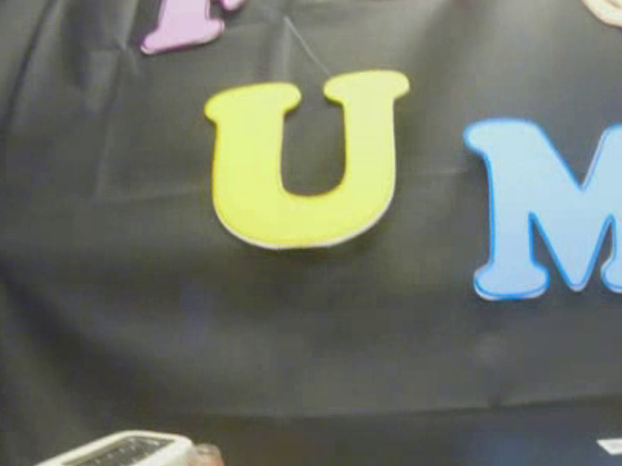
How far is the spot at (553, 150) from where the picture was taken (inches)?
28.9
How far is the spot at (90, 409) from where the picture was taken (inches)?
30.8
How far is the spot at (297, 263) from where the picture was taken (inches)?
29.7
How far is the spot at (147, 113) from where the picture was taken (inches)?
36.1
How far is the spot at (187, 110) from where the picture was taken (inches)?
35.1
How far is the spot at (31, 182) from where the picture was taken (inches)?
36.1
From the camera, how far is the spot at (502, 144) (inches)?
29.5
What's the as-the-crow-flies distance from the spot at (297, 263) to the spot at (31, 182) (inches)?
24.2
